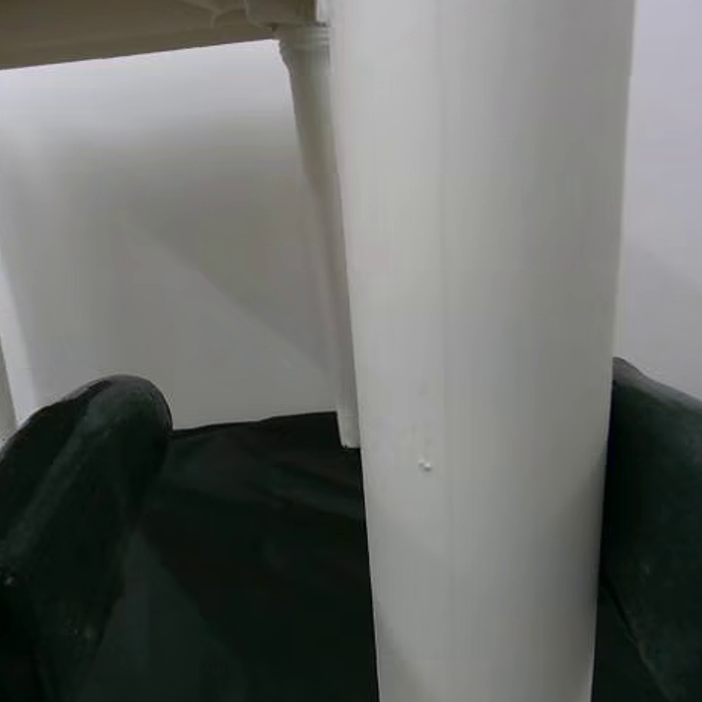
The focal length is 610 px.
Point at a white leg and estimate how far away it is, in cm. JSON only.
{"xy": [480, 88], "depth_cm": 6.1}
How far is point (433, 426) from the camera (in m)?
0.071
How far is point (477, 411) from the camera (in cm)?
6.9
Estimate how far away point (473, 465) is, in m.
0.070
